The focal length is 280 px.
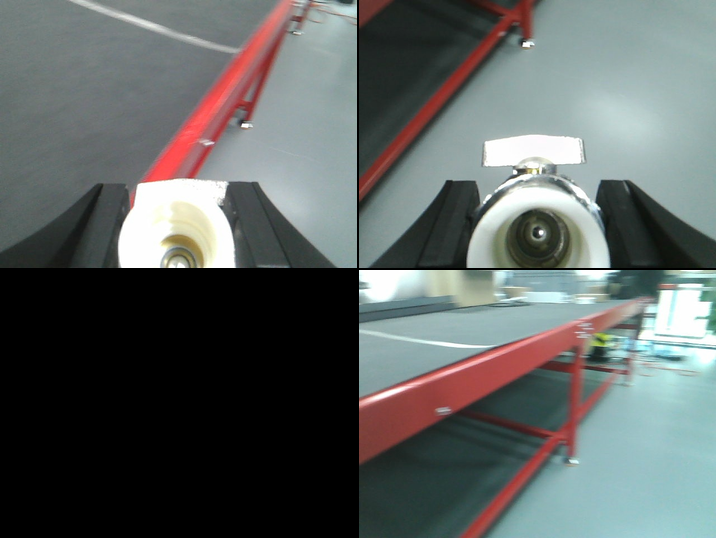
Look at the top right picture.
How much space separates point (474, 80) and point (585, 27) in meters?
0.706

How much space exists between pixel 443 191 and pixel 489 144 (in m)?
0.099

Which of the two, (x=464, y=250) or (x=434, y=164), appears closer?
(x=464, y=250)

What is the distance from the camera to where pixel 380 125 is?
123.4 cm

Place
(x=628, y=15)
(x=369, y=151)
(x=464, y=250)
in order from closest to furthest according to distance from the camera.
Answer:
(x=464, y=250) → (x=369, y=151) → (x=628, y=15)

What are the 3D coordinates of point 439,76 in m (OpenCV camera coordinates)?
(-0.507, -0.252, 1.434)

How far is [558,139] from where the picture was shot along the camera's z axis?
0.716ft

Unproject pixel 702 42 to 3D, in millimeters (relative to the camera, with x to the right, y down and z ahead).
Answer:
(924, -463, 1556)

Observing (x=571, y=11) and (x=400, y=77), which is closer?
(x=400, y=77)

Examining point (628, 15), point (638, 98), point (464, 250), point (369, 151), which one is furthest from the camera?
point (628, 15)

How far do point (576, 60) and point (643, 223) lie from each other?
1.441 m

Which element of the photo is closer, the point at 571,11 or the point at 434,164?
the point at 434,164

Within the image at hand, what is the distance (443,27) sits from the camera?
160.0 cm

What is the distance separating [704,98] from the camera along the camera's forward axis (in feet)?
4.575

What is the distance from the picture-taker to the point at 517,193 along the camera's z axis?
0.106 m

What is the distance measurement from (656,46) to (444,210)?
1.645 meters

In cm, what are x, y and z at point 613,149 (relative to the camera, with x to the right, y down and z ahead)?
(34.7, 11.2, 126.3)

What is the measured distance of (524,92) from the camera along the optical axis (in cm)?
139.7

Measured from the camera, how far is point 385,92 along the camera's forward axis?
53.30 inches

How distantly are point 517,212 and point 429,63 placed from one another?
1493 millimetres

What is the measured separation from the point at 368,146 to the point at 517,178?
4.189ft

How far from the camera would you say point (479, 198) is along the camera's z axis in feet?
0.443

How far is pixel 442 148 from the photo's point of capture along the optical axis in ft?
4.145
